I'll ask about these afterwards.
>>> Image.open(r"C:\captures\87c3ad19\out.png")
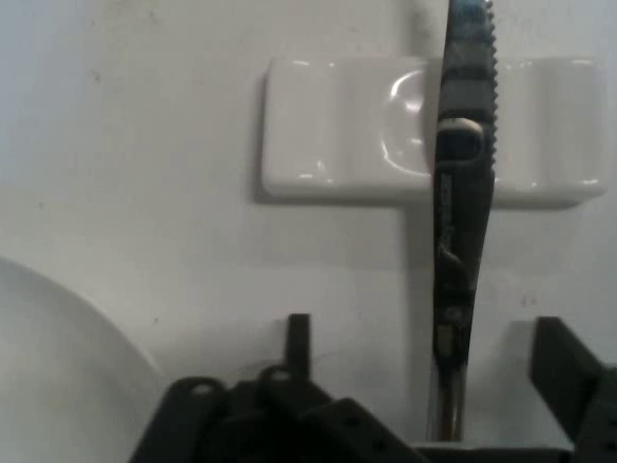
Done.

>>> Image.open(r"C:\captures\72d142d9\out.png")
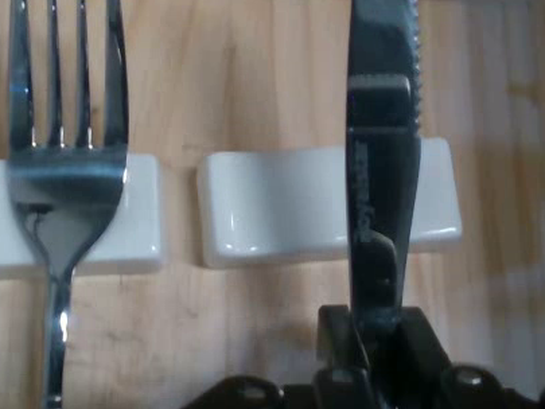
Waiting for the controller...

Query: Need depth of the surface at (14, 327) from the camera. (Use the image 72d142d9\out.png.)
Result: Around 0.236 meters
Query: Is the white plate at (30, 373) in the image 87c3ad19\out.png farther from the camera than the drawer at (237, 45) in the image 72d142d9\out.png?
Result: No
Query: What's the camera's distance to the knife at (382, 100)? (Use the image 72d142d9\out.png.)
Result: Around 0.162 meters
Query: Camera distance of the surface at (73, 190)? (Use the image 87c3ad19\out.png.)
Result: Around 0.202 meters
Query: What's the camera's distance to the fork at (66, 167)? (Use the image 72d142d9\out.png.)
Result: Around 0.229 meters
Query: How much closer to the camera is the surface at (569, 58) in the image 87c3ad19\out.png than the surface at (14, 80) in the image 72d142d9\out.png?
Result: 0.042 meters
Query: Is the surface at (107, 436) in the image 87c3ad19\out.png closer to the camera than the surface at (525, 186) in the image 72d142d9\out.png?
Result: Yes
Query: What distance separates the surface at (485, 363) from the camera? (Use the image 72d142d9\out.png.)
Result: Around 0.252 meters
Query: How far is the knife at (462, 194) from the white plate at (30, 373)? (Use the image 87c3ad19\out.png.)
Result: Around 0.141 meters
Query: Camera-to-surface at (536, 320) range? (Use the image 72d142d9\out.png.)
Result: Around 0.258 meters
